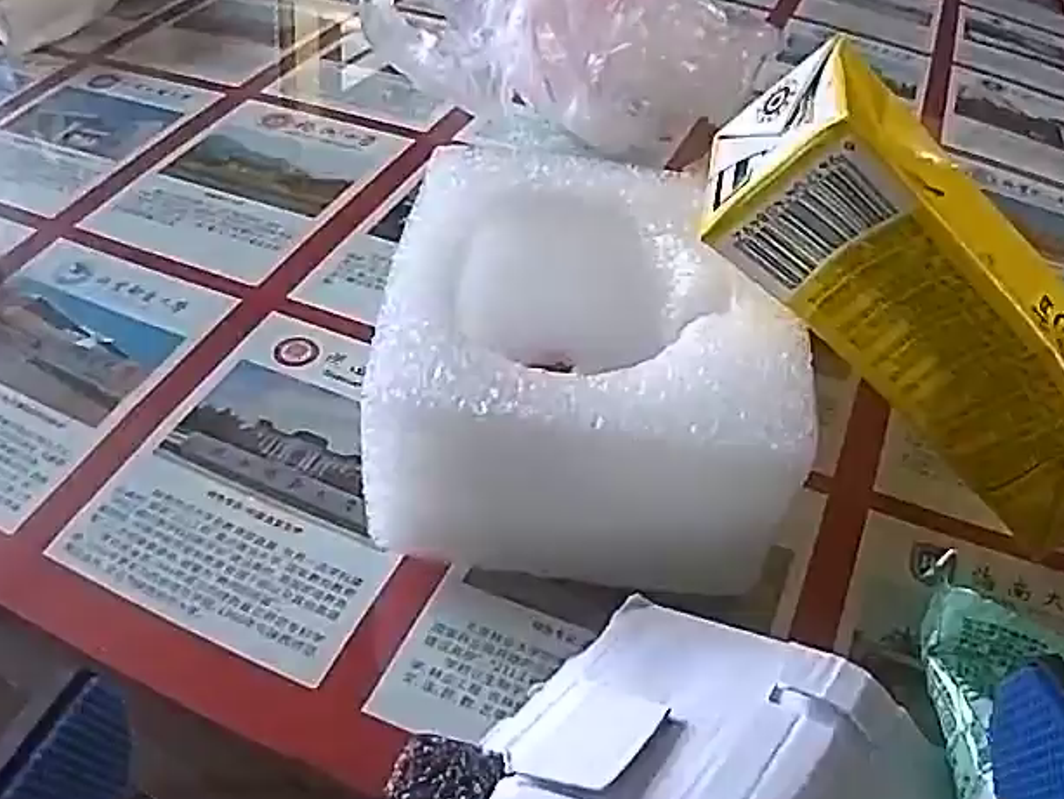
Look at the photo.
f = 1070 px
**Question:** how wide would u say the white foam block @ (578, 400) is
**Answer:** 8.2 cm.

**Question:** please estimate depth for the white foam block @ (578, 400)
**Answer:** 19.0 cm.

